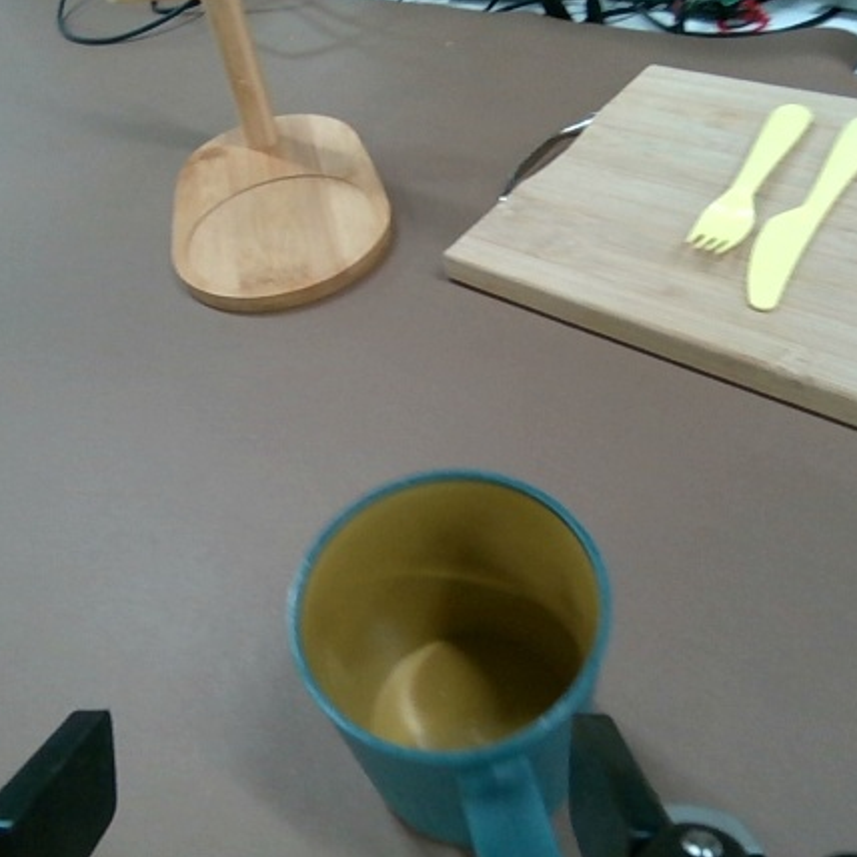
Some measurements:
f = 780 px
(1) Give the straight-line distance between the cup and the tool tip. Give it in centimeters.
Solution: 11.4
